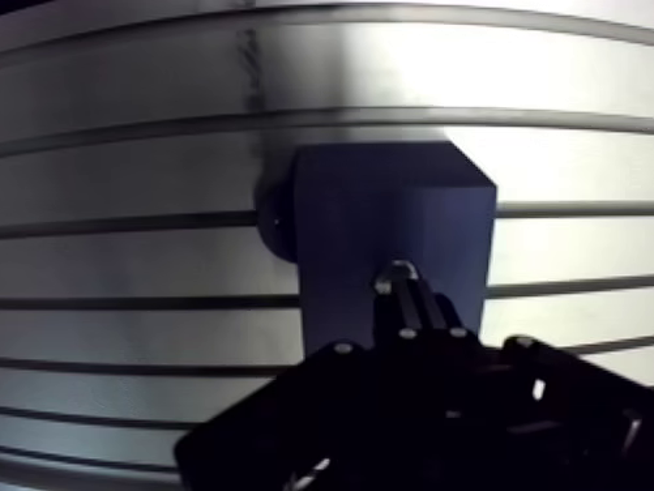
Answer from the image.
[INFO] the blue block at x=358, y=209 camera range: 177 millimetres
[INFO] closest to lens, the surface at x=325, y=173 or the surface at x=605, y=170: the surface at x=325, y=173
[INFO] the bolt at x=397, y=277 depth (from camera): 179 millimetres
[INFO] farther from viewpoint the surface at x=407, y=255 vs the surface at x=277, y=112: the surface at x=277, y=112
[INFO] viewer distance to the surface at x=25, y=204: 247 millimetres
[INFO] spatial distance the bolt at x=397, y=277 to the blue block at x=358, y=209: 28 millimetres
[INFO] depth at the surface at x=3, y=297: 273 millimetres
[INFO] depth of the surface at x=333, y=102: 229 millimetres
